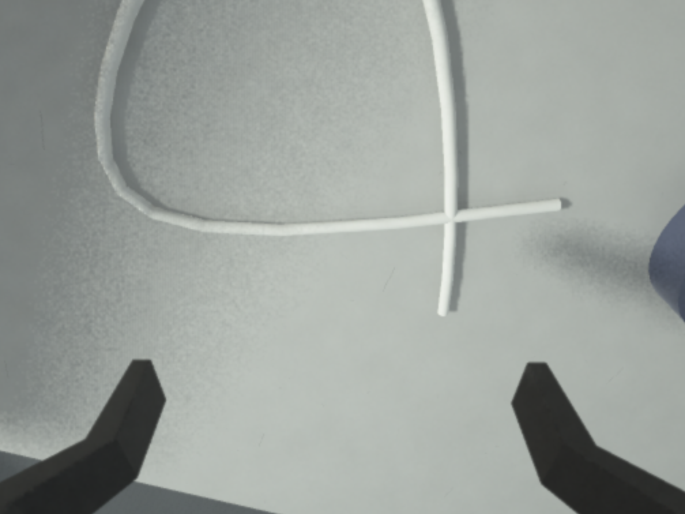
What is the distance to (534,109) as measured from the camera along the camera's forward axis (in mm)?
186

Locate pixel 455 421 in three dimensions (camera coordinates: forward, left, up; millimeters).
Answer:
(319, -82, -120)

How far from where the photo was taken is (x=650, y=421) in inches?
12.86

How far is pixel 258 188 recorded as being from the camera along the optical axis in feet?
0.66

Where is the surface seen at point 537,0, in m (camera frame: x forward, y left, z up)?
(0.162, -0.071, 0.093)

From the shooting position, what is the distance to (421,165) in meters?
0.20

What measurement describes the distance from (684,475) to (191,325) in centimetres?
41.8

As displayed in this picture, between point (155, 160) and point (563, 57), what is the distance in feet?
0.57

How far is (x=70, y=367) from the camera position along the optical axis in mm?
271

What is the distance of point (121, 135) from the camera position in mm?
185

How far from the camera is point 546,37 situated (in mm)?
170

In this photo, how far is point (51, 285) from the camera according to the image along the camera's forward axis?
232 mm

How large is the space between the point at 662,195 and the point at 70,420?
15.27 inches

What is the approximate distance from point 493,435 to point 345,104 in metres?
0.27

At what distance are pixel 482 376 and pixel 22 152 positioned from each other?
284 mm

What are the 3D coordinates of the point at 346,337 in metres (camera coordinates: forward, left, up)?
(0.263, -0.002, -0.049)

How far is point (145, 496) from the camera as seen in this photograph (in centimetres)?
208.9

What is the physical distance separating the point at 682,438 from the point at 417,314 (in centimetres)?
25.4
